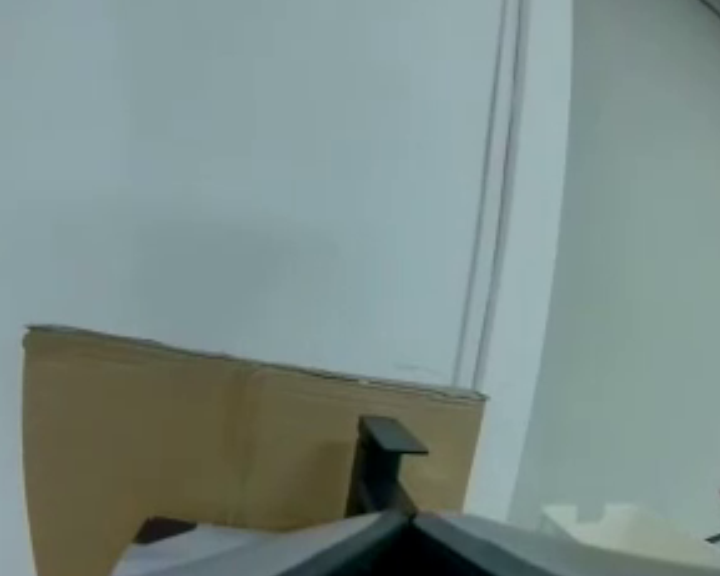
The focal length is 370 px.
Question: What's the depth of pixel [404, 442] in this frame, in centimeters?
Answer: 32.0 centimeters

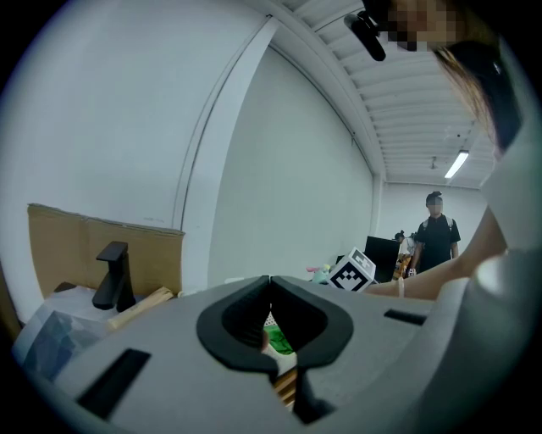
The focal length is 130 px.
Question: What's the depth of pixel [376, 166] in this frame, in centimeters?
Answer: 274.9 centimeters

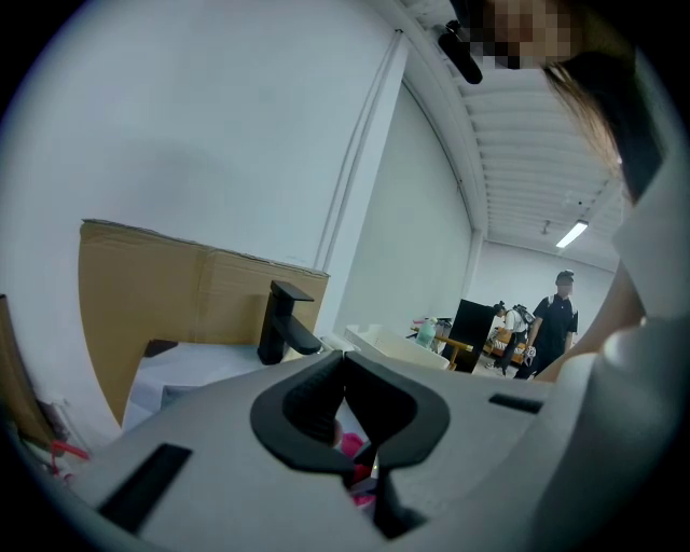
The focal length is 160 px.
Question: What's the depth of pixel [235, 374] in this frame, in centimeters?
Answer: 23.3 centimeters

